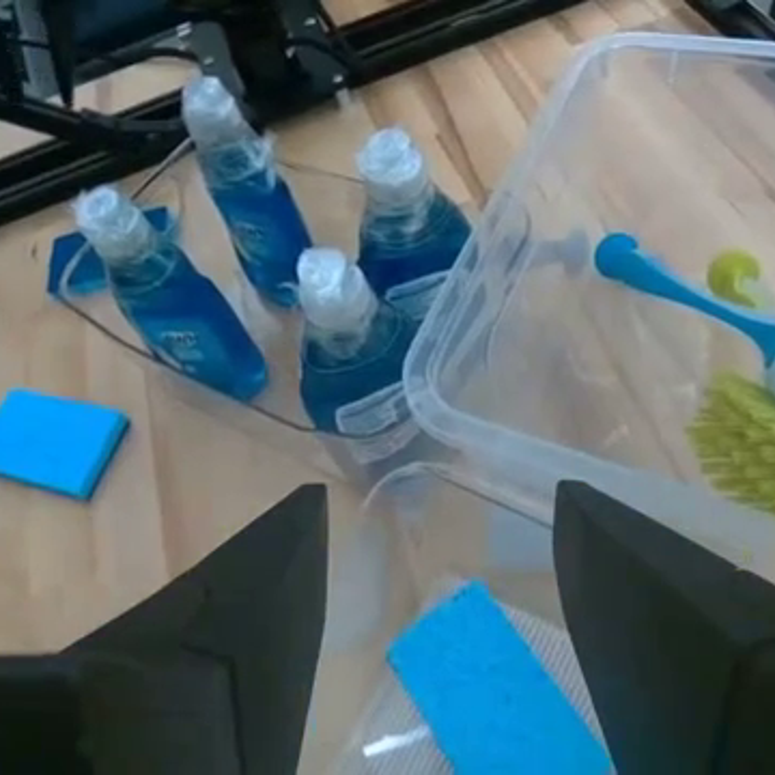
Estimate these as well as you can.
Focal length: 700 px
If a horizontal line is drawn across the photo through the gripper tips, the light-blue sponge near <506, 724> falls below it.
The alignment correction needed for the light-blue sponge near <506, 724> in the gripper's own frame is 4.9cm right and 20.3cm down.
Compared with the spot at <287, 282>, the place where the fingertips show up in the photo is lower.
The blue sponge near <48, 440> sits 44.4cm from the gripper's fingertips.
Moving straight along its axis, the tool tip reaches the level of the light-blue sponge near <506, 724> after 15.3cm.
